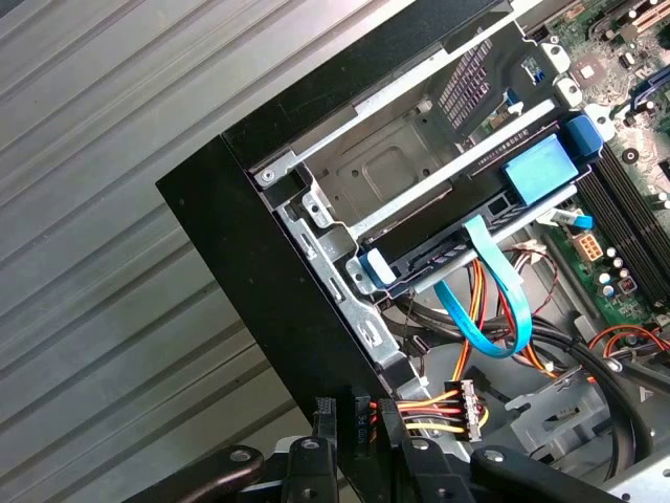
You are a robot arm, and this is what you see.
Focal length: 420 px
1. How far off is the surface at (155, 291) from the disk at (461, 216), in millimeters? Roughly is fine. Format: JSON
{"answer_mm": 274}
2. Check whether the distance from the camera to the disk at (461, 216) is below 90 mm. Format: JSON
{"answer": false}
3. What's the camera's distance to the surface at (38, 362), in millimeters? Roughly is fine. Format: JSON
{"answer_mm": 361}
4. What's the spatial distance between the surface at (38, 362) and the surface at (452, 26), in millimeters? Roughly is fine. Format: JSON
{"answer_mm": 411}
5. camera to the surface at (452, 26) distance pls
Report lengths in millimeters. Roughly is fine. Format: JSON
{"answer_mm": 164}
